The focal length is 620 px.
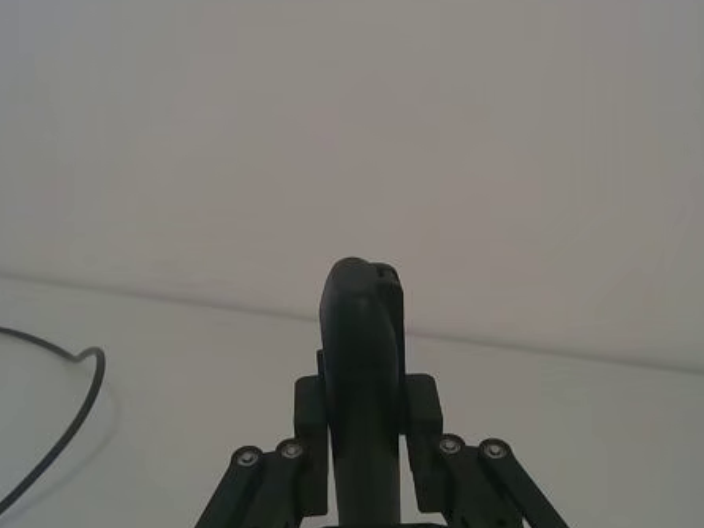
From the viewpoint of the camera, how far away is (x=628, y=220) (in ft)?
1.39

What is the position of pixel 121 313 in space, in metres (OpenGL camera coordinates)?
(-0.181, -0.039, -0.482)

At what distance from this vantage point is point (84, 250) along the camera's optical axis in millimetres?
565

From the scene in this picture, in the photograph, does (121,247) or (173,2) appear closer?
(173,2)

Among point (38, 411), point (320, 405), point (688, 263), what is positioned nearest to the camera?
point (320, 405)

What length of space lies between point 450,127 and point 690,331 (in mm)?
224

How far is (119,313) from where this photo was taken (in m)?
0.48

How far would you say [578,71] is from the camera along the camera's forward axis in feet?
1.29

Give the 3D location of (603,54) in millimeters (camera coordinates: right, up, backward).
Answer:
(155, 129, -387)

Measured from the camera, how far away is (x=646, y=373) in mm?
407

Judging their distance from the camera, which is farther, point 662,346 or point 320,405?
point 662,346

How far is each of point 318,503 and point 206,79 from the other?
1.270ft

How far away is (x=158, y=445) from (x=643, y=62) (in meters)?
0.36

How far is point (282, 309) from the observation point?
504 millimetres

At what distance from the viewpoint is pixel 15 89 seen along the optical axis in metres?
0.52

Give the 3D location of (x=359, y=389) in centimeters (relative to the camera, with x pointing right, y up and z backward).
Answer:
(0.2, -3.1, -15.4)

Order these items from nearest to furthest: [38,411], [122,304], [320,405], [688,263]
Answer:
[320,405], [38,411], [688,263], [122,304]

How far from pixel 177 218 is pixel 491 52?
11.10 inches

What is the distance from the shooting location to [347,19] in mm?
420

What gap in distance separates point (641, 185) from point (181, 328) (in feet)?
1.11

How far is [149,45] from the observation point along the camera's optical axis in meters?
0.47

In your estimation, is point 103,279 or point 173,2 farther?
point 103,279

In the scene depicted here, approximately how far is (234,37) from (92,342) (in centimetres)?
24.1
